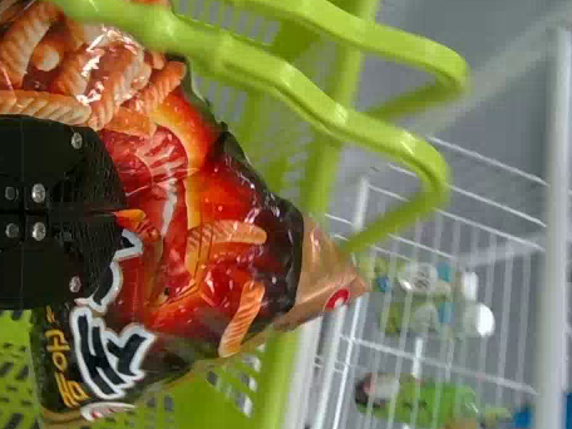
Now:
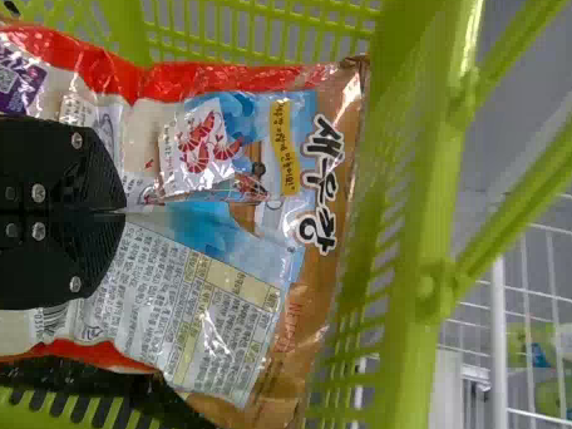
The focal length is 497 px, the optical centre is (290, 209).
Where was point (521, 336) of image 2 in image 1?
[376, 269]
